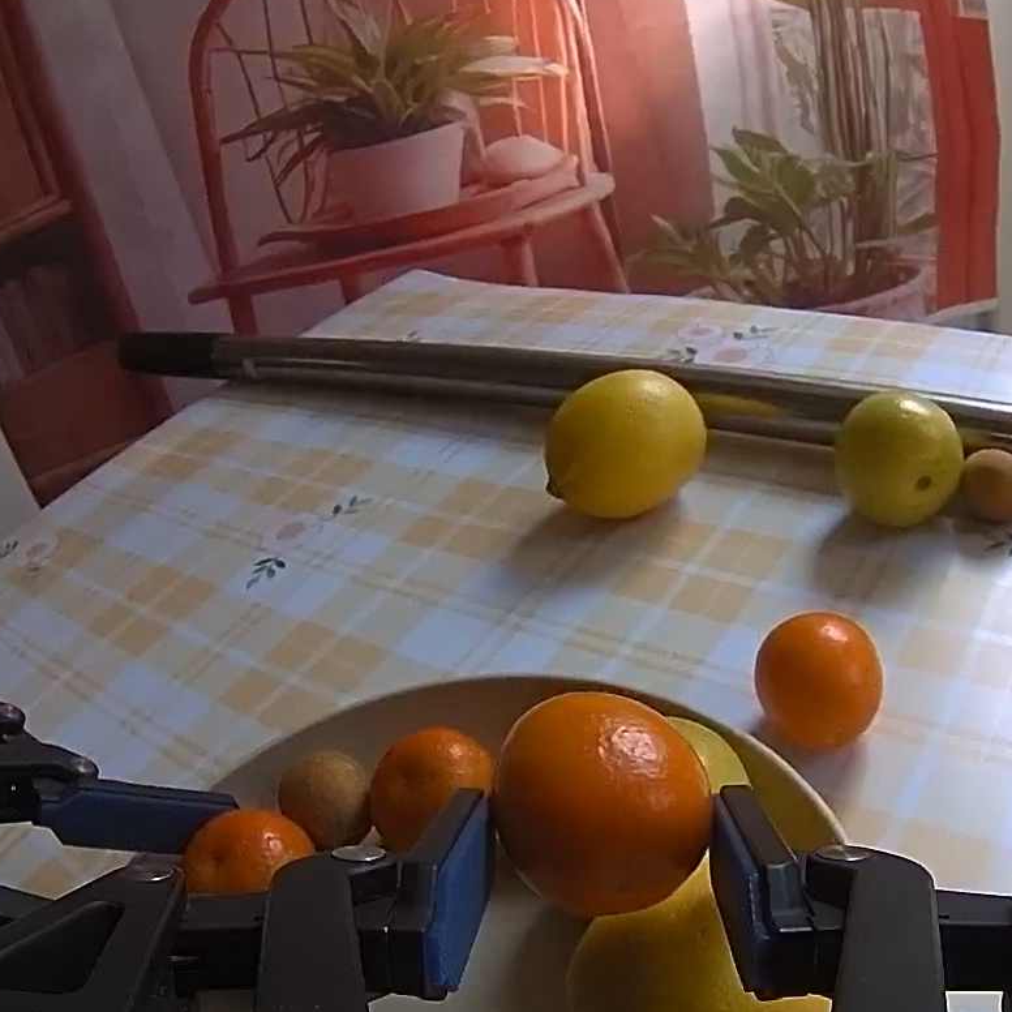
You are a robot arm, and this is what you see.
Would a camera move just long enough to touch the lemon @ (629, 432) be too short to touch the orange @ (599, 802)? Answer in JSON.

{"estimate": "no"}

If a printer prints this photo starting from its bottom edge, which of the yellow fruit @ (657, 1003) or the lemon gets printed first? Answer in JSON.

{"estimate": "the yellow fruit"}

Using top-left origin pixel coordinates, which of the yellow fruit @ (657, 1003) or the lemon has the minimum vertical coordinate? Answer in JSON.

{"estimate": "the lemon"}

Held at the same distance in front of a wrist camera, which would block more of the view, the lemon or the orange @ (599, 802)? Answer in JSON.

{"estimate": "the lemon"}

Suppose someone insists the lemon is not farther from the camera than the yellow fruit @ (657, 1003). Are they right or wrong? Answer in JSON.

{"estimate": "wrong"}

